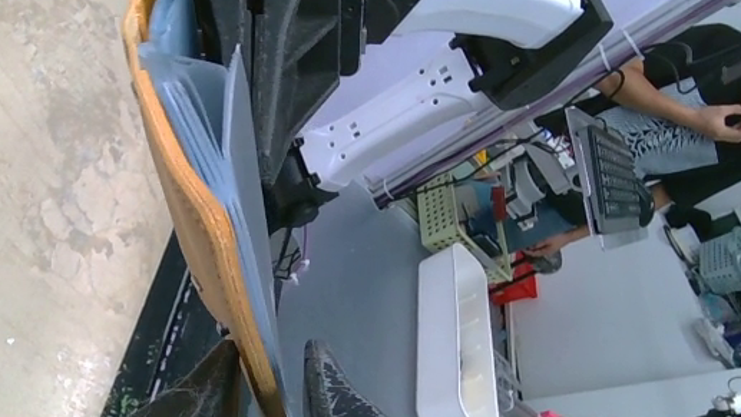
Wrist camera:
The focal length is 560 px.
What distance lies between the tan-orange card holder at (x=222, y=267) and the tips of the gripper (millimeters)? 41 mm
